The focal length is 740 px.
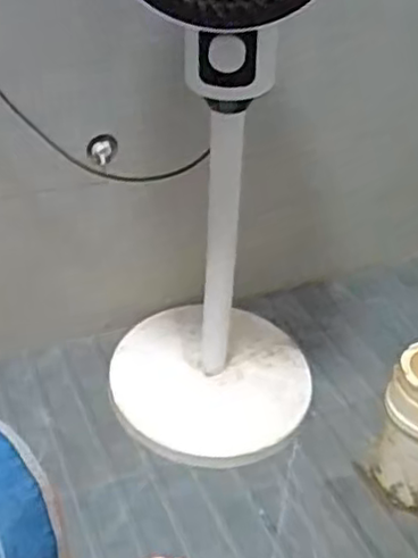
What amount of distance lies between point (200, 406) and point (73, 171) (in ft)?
1.165

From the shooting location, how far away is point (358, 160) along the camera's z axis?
3.832 ft

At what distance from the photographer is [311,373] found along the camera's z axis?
1080mm

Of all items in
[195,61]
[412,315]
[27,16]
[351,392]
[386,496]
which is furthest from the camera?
[412,315]

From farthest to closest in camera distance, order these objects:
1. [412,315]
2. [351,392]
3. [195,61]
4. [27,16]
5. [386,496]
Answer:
[412,315] > [351,392] > [386,496] > [27,16] > [195,61]

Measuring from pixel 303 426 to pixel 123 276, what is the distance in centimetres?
32.7

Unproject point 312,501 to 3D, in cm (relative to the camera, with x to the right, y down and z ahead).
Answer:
(12.6, 26.8, 93.2)

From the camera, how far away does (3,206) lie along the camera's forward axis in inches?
36.67

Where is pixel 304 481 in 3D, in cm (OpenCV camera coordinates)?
(11.9, 24.8, 95.1)

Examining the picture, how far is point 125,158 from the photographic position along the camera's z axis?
39.03 inches

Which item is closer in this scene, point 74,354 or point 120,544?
point 120,544

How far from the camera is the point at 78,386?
3.402ft

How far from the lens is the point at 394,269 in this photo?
128.2 centimetres

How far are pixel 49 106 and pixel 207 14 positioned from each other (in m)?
0.367

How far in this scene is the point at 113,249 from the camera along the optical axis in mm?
1039

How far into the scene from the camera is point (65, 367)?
1.070 meters

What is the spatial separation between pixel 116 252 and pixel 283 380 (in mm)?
294

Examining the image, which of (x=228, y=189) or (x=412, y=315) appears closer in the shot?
(x=228, y=189)

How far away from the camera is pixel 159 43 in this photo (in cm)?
86.2

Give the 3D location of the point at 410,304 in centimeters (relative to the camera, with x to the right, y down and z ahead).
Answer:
(33.2, 3.9, 123.3)

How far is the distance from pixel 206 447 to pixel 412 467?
0.254 metres

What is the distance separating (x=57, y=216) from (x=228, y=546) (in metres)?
0.451

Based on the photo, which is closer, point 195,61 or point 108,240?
point 195,61
